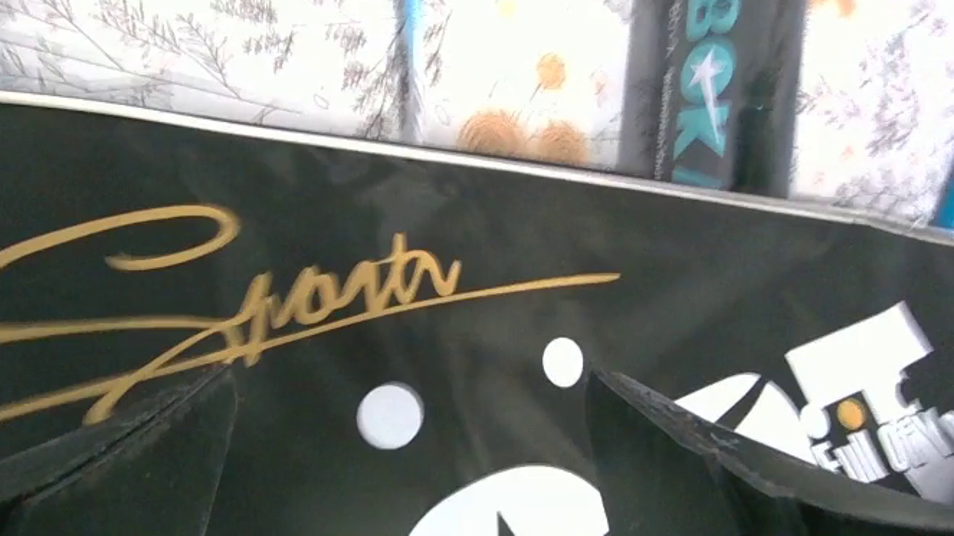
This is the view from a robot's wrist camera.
the black tube at (718, 26) horizontal side vs hand = right
axial distance tip to the black tube at (718, 26) = 0.212 metres
